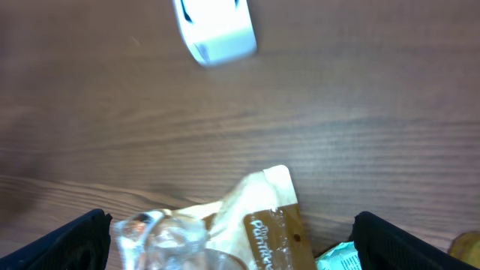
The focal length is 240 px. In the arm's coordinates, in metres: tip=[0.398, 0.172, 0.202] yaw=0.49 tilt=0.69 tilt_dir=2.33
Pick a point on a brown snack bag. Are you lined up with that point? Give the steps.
Brown snack bag: pixel (238, 232)
Where the gripper would land if lowered vertically: (273, 203)
Error right in the picture ≈ -0.037 m
Error up in the picture ≈ -0.030 m
Picture right, in the arm's axes = (cos(yaw), sin(yaw)) = (cos(0.49), sin(0.49)) = (0.882, 0.471)
Picture up, in the arm's axes = (-sin(yaw), cos(yaw)) = (-0.471, 0.882)
Move = error right × picture right + error up × picture up = -0.037 × (0.882, 0.471) + (-0.030) × (-0.471, 0.882) = (-0.019, -0.044) m
Target = tip + move = (0.398, 0.172) + (-0.019, -0.044) = (0.379, 0.128) m
Length of the move = √((-0.019)² + (-0.044)²) = 0.048 m
Lined up (within 0.02 m)? 0.048 ≥ 0.02, so no
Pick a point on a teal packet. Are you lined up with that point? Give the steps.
Teal packet: pixel (340, 253)
Where the gripper would land if lowered vertically: (273, 203)
Error right in the picture ≈ 0.065 m
Error up in the picture ≈ -0.047 m
Picture right, in the arm's axes = (cos(yaw), sin(yaw)) = (cos(0.49), sin(0.49)) = (0.882, 0.471)
Picture up, in the arm's axes = (-sin(yaw), cos(yaw)) = (-0.471, 0.882)
Move = error right × picture right + error up × picture up = 0.065 × (0.882, 0.471) + (-0.047) × (-0.471, 0.882) = (0.079, -0.011) m
Target = tip + move = (0.398, 0.172) + (0.079, -0.011) = (0.477, 0.161) m
Length of the move = √(0.079² + (-0.011)²) = 0.080 m
Lined up (within 0.02 m)? 0.080 ≥ 0.02, so no
